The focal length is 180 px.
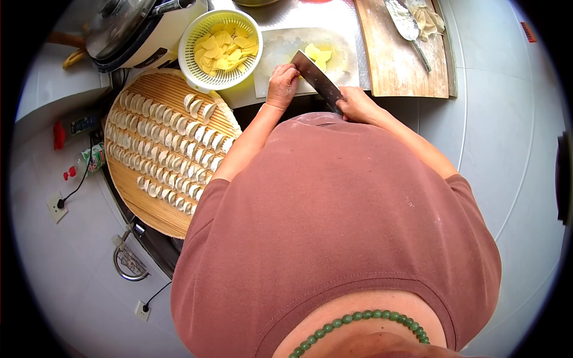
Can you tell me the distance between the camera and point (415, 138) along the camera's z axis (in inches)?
11.55

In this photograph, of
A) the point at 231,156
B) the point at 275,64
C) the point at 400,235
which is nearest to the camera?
the point at 400,235

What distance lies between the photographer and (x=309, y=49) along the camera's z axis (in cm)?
39.5

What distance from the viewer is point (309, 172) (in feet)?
0.646

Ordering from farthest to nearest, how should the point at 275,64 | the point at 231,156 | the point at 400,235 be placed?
the point at 275,64, the point at 231,156, the point at 400,235

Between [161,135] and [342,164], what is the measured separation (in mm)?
511

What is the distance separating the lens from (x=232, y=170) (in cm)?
33.0

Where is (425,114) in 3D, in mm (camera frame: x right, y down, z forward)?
(622, -296, 648)

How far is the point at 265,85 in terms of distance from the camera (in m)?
0.442

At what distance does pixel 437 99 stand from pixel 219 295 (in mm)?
918

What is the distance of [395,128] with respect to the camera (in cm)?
30.6

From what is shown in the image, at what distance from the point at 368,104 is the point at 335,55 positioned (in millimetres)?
206

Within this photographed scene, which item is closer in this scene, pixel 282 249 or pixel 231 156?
pixel 282 249

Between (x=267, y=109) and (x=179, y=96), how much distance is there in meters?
0.264

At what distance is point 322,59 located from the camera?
1.337 ft

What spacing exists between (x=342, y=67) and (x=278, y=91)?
0.665 ft

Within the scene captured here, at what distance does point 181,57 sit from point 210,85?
4.54 inches

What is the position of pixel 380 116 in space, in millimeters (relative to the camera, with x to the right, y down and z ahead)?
(177, -123, 319)

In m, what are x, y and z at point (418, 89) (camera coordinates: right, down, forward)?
(0.413, -0.287, 0.437)

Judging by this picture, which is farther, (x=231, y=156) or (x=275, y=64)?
(x=275, y=64)

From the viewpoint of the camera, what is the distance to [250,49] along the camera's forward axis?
381 millimetres

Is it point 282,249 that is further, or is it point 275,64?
point 275,64

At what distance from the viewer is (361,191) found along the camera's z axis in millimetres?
171
